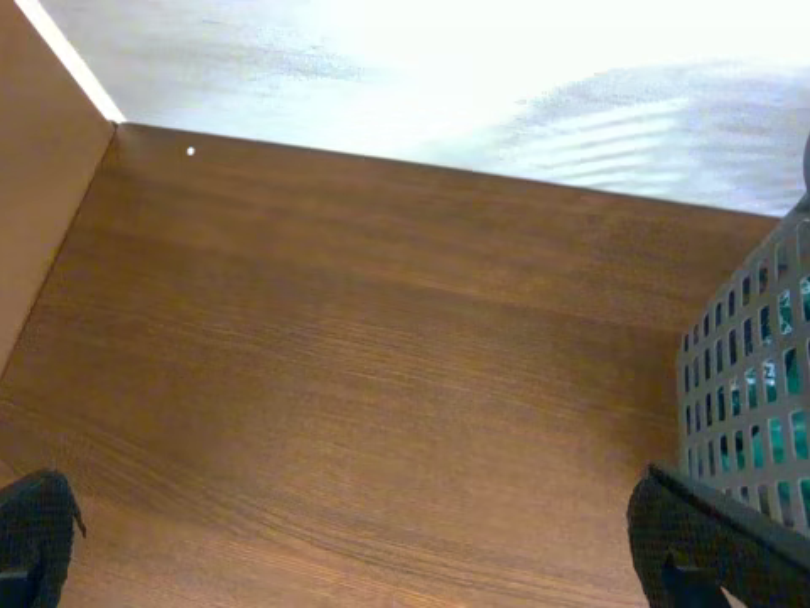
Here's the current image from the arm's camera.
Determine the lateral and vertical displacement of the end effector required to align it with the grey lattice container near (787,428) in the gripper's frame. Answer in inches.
right: 8.9 inches; down: 4.5 inches
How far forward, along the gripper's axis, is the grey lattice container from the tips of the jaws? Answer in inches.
6.4 inches
